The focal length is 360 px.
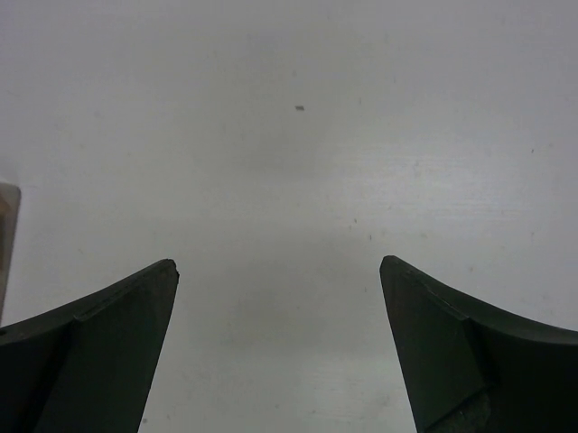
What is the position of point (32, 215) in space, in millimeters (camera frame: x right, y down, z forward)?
(-257, -4, 351)

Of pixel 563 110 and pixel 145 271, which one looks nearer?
pixel 145 271

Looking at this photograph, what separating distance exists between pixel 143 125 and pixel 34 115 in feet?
0.386

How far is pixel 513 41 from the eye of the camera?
0.287 metres

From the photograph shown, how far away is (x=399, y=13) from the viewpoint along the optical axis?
11.82 inches

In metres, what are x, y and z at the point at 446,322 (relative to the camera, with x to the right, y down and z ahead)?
(0.038, 0.025, 0.087)

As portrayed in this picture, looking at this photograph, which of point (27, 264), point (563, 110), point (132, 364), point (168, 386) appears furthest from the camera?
point (27, 264)

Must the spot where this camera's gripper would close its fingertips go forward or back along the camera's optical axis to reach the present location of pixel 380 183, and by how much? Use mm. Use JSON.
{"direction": "forward", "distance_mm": 153}

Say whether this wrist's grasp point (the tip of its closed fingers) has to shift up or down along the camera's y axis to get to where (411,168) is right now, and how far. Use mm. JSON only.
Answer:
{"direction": "up", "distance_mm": 62}

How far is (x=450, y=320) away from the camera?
8.5 cm

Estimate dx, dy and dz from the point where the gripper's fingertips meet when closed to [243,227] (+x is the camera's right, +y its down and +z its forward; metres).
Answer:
(-0.037, -0.011, 0.170)

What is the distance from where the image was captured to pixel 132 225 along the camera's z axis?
0.335 meters

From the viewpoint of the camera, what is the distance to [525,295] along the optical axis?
28.5 cm

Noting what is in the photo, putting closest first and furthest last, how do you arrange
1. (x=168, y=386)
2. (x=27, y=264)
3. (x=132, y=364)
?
(x=132, y=364)
(x=168, y=386)
(x=27, y=264)

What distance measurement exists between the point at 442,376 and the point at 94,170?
34.9cm

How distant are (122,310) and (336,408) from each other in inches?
10.34

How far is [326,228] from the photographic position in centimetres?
30.9

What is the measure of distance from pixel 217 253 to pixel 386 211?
6.03 inches

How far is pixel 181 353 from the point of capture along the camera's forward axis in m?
0.328

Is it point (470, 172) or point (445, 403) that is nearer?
point (445, 403)

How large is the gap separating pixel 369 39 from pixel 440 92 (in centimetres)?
7.5

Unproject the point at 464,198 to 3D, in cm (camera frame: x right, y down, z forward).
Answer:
(14.3, -1.7, 29.2)

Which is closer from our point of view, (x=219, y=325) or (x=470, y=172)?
(x=470, y=172)

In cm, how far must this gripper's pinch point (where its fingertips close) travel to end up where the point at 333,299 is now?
17.2

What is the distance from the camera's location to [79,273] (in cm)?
34.3

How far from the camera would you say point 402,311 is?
0.122 m

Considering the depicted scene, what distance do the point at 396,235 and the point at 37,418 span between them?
10.64 inches
